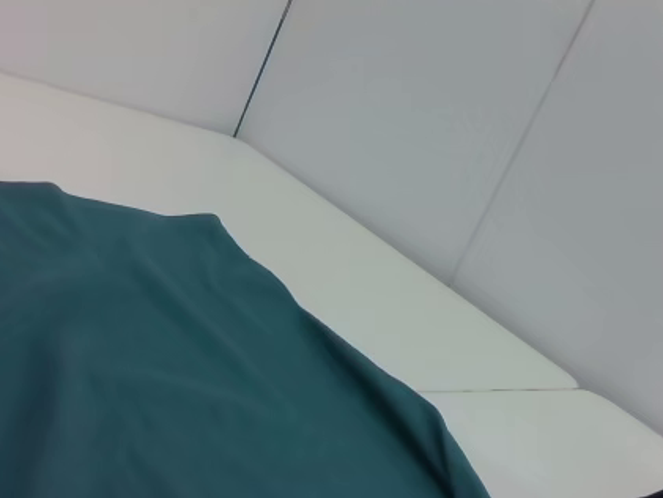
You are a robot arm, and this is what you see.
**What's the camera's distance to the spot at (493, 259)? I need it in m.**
1.019 meters

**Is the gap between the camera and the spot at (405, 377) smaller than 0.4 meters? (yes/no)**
no

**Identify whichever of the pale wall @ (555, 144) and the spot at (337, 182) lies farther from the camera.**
the spot at (337, 182)

